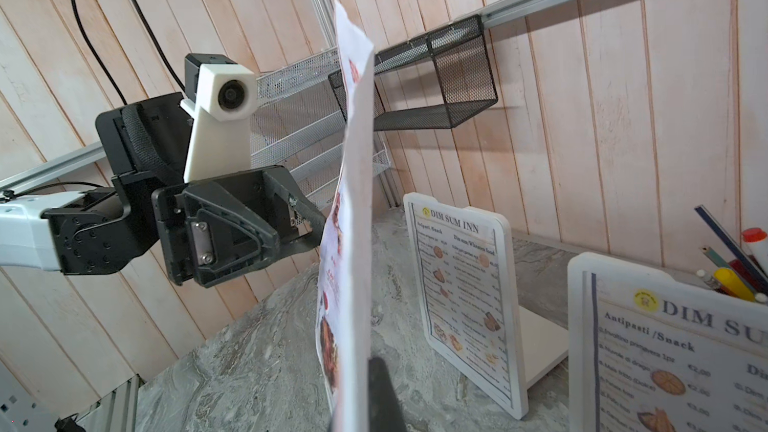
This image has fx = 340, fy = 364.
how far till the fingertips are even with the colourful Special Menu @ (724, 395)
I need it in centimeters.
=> 6.2 centimetres.
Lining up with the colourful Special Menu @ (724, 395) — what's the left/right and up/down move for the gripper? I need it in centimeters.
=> Right 20.0 centimetres; down 9.8 centimetres.
